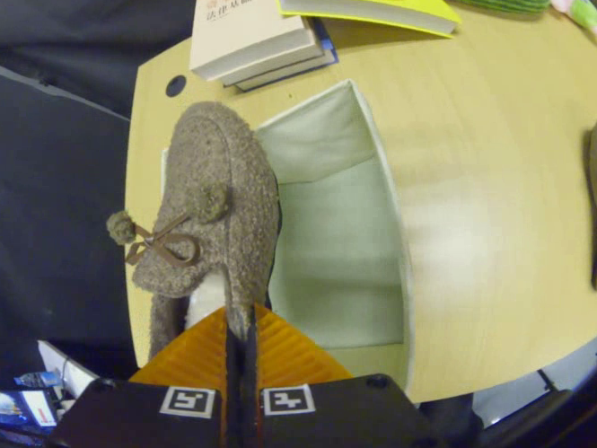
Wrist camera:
Guess how far the open storage box located at [341, 250] is from the lens. Approximately 33.9 cm.
Depth to the surface at [83, 300], please. Approximately 76.5 cm.
Please estimate how far the surface at [326, 228] lies from the open storage box located at [341, 250]. Approximately 3.5 cm.
i need the depth for the surface at [403, 182] Approximately 32.8 cm.
Camera distance of the surface at [114, 132]? Approximately 78.0 cm.
How far away does the surface at [200, 328] sit from the point where this was shot? Approximately 11.5 cm.
